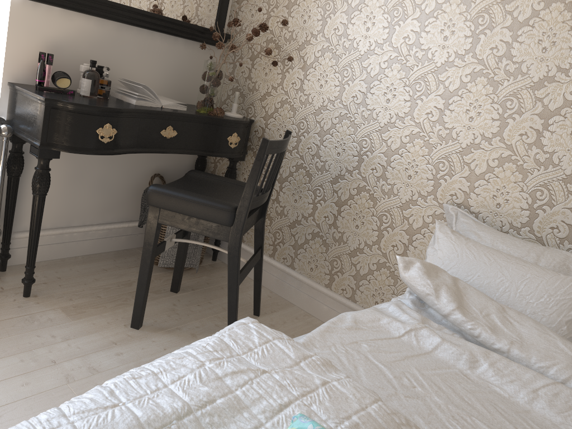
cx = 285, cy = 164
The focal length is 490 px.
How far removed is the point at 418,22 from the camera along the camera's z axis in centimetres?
204

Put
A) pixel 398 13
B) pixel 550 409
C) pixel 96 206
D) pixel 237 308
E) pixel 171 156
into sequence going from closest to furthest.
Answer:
pixel 550 409, pixel 237 308, pixel 398 13, pixel 96 206, pixel 171 156

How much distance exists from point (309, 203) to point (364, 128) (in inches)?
18.4

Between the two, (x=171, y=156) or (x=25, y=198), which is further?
(x=171, y=156)

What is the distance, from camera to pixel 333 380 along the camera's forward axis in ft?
3.02

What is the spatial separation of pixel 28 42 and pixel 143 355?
1.34 meters

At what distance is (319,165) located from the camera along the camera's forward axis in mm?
2363

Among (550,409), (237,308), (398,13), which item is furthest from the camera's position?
(398,13)

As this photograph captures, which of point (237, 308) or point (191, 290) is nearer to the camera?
point (237, 308)

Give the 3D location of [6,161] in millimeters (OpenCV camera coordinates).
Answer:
(-1136, -13, 2003)

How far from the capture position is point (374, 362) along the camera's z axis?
1151 mm

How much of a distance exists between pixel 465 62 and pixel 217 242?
160 centimetres

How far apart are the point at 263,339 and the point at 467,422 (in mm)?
445

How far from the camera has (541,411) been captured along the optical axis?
1.08 metres

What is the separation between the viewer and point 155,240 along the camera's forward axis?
187 cm

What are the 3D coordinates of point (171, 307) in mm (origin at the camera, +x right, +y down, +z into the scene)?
(-502, 627, 2165)

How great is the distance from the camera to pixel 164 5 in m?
2.45

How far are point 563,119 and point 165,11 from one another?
1842 millimetres

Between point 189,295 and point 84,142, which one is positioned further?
point 189,295

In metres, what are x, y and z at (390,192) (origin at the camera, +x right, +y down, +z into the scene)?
(0.45, 0.12, 2.12)

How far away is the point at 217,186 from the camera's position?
2089 mm

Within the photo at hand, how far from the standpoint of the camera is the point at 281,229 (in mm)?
2519

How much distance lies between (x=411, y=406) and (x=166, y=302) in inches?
56.3
